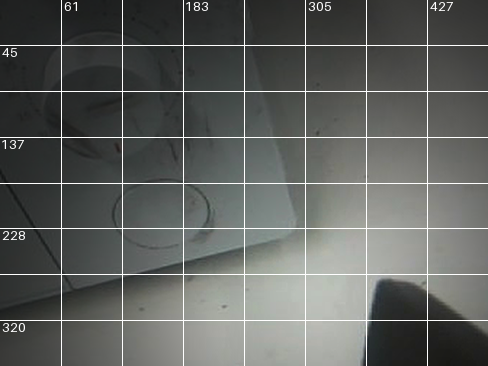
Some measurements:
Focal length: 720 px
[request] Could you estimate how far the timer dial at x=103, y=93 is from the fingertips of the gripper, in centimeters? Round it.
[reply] ~10 cm
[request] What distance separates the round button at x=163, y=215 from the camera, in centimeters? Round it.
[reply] ~27 cm
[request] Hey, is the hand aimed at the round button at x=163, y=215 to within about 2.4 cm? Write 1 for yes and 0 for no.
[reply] 0
